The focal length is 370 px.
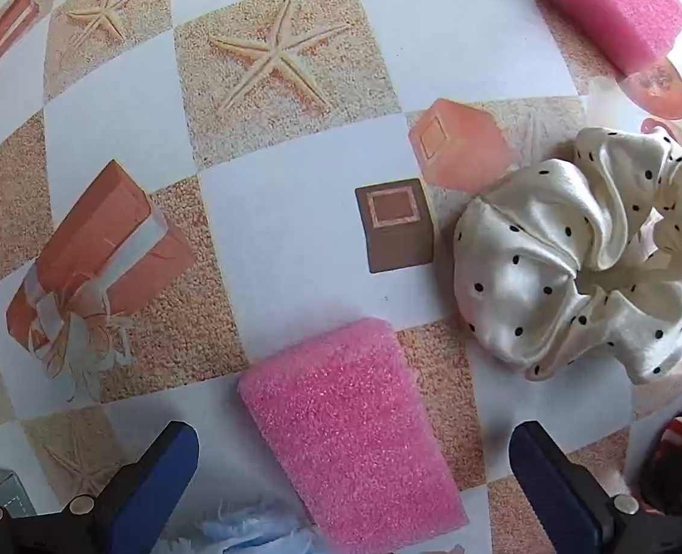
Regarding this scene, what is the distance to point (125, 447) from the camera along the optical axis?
0.374ft

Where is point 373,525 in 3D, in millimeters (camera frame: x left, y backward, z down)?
(-9, -92, 73)

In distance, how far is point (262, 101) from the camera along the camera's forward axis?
0.343 feet

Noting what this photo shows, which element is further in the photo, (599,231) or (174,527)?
(174,527)

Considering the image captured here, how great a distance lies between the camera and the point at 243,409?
111 mm

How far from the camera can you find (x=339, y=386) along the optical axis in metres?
0.089

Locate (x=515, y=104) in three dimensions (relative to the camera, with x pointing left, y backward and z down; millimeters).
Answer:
(-55, -101, -57)

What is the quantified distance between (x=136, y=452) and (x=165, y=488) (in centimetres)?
4.4

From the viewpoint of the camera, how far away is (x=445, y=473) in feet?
0.297

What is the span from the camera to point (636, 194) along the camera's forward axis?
2.94 inches

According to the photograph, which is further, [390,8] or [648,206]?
[390,8]

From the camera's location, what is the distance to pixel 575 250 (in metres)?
0.082

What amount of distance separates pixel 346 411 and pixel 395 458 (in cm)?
2.0

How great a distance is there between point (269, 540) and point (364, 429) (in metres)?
0.050

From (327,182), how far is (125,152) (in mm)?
71

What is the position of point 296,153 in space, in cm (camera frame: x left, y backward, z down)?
(1.3, -10.5, -3.7)

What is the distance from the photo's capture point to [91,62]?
0.344ft

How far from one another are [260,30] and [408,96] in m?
0.055

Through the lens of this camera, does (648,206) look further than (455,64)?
No

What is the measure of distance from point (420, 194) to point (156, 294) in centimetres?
8.7

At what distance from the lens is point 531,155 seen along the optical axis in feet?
0.335
